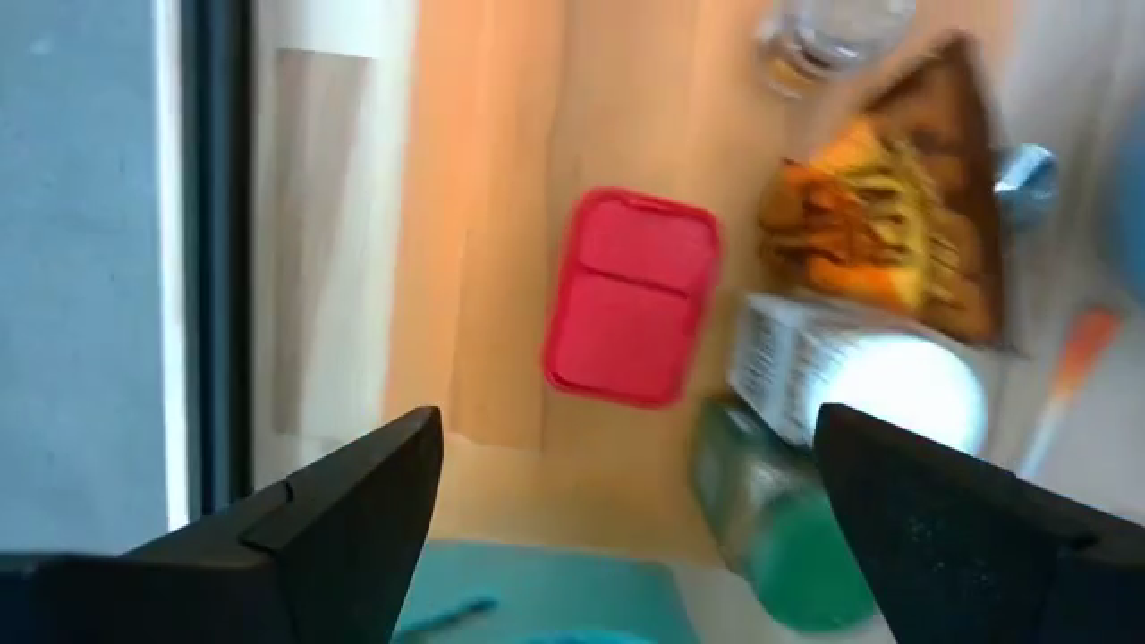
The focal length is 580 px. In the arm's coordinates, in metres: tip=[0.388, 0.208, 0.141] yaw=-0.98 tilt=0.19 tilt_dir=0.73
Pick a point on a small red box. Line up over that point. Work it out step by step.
Small red box: at (630, 294)
Where the gripper would land: (617, 352)
Gap right in the image ≈ 0.004 m
Gap up in the image ≈ 0.018 m
Image right, in the arm's axes = (cos(yaw), sin(yaw)) = (cos(-0.98), sin(-0.98)) = (0.557, -0.830)
Image up, in the arm's axes = (-sin(yaw), cos(yaw)) = (0.830, 0.557)
Move = gap right × image right + gap up × image up = 0.004 × (0.557, -0.830) + 0.018 × (0.830, 0.557) = (0.017, 0.007) m
Target = tip + move = (0.388, 0.208) + (0.017, 0.007) = (0.405, 0.215) m
Distance to move = √(0.017² + 0.007²) = 0.018 m
Lined up to begin with (within 0.02 m)? 0.018 < 0.02, so yes
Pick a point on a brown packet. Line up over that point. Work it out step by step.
Brown packet: at (897, 213)
Where the gripper would land: (617, 352)
Gap right in the image ≈ 0.089 m
Gap up in the image ≈ 0.043 m
Image right, in the arm's axes = (cos(yaw), sin(yaw)) = (cos(-0.98), sin(-0.98)) = (0.557, -0.830)
Image up, in the arm's axes = (-sin(yaw), cos(yaw)) = (0.830, 0.557)
Move = gap right × image right + gap up × image up = 0.089 × (0.557, -0.830) + 0.043 × (0.830, 0.557) = (0.085, -0.050) m
Target = tip + move = (0.388, 0.208) + (0.085, -0.050) = (0.473, 0.158) m
Distance to move = √(0.085² + (-0.050)²) = 0.099 m
Lined up to begin with (within 0.02 m)? 0.099 ≥ 0.02, so no
